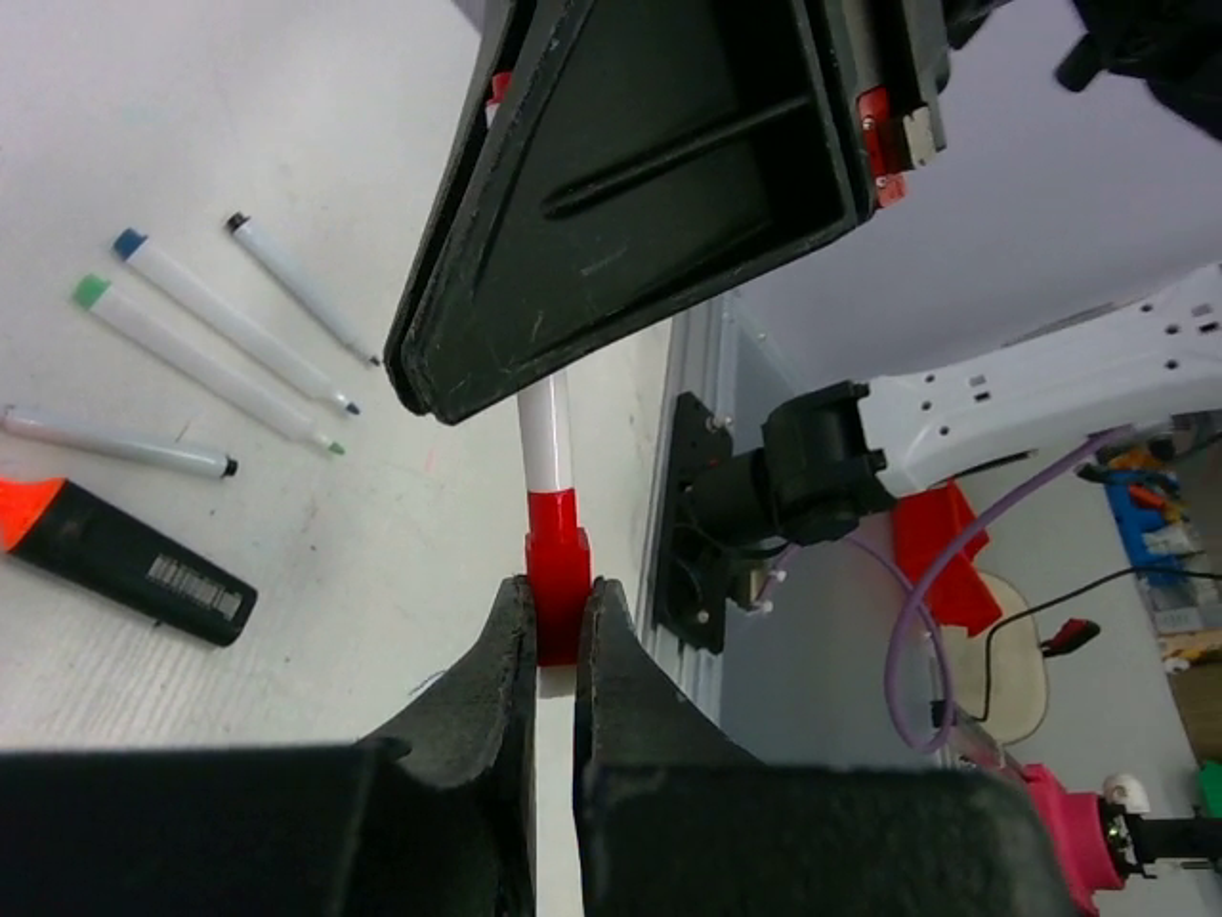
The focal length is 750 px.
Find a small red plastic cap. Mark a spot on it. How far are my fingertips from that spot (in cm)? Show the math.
Where the fingertips would meet: pixel (581, 587), depth ≈ 14.8 cm
Small red plastic cap: pixel (558, 545), depth ≈ 14.3 cm
Ahead = object depth - fingertip depth = 14.3 - 14.8 = -0.5 cm
Right of the fingertips ≈ -0.4 cm
Down from the fingertips ≈ -0.9 cm
Straight-line distance = √(ahead² + right² + down²) = √((-0.5)² + (-0.4)² + (-0.9)²) = 1.1 cm
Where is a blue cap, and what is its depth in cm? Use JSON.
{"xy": [128, 239], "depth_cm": 27.8}
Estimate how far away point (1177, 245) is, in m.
0.648
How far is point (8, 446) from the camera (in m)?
0.234
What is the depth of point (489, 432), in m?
0.414
